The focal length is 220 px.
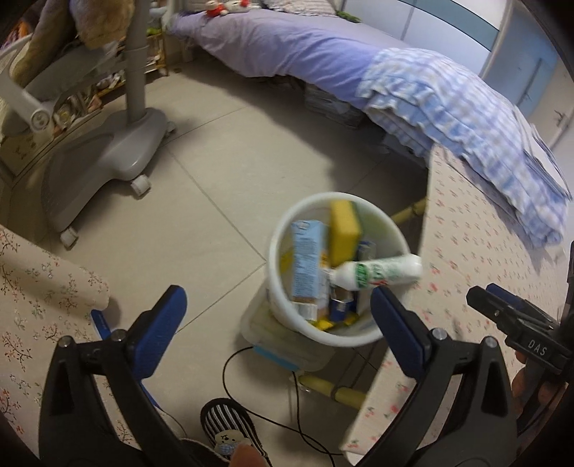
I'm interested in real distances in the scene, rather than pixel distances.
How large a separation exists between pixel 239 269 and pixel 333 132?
665 millimetres

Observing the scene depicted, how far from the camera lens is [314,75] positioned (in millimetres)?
595

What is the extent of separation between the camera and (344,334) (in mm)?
250

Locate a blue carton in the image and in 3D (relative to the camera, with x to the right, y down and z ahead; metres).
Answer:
(305, 262), at (0.031, 0.042, 0.252)

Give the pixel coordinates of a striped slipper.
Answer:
(230, 428)

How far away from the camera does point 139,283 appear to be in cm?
47.3

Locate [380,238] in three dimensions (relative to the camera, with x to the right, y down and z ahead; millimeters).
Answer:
(144, 17, 290)

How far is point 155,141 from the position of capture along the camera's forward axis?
24.14 inches

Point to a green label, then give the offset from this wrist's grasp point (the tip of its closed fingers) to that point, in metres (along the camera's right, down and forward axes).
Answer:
[377,275], offset (0.113, 0.021, 0.101)

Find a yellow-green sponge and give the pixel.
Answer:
(344, 234)

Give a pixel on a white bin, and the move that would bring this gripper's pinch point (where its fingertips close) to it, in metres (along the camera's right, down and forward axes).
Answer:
(287,316), offset (0.009, 0.052, 0.071)

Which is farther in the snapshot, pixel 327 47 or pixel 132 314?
pixel 327 47

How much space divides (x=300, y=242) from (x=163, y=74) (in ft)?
4.990

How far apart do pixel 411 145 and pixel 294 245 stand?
0.508 meters

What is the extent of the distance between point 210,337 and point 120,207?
48.1cm

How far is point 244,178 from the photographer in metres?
0.668

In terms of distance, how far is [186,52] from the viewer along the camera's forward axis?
3.580 ft

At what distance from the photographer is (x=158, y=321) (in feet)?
0.244

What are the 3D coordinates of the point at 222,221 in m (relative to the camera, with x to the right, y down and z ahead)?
(-0.150, -0.014, 0.587)

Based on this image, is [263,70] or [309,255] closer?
[309,255]

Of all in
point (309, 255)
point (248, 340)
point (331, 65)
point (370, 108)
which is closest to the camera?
point (309, 255)

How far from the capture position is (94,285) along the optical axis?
0.306 metres
